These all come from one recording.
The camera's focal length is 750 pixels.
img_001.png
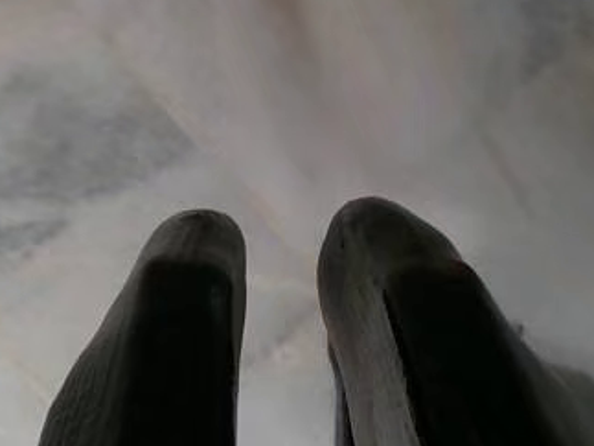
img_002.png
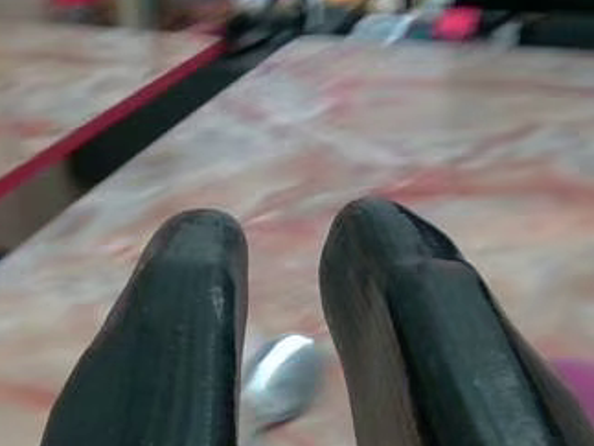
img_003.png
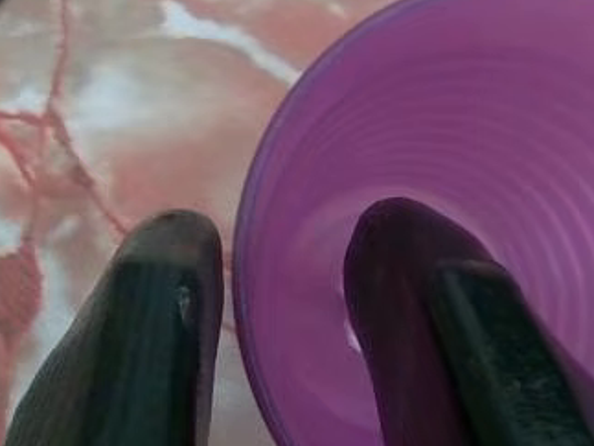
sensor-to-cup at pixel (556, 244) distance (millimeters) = 152
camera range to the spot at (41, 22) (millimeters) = 202
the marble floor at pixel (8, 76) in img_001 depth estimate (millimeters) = 687
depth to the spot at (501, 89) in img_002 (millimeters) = 869
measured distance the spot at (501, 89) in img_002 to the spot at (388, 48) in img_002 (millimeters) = 195
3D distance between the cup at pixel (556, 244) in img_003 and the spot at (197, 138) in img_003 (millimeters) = 88
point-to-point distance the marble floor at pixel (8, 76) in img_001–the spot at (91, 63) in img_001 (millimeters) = 81
